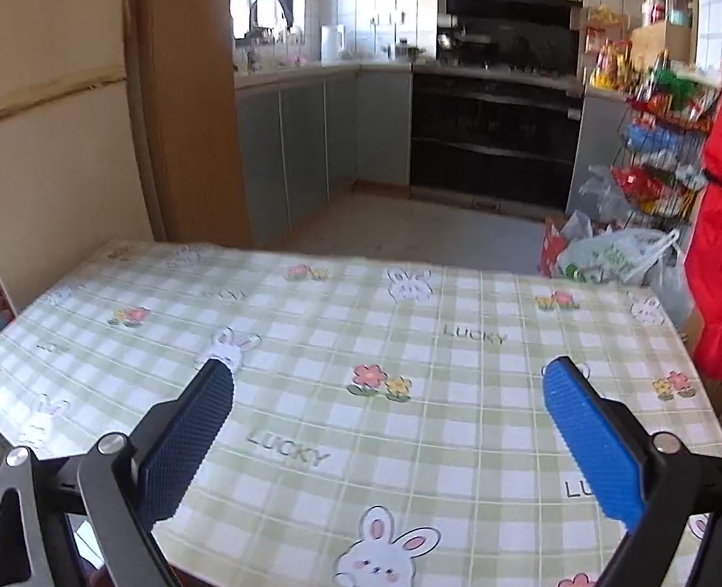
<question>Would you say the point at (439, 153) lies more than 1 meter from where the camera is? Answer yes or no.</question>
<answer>Yes</answer>
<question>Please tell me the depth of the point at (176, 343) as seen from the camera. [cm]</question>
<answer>53.5 centimeters</answer>
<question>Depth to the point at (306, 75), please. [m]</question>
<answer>1.473 meters</answer>
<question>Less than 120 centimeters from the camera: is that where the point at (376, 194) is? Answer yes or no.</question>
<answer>No</answer>
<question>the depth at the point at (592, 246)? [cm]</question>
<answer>119.6 centimeters</answer>
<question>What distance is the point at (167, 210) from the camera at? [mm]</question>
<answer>989 millimeters</answer>
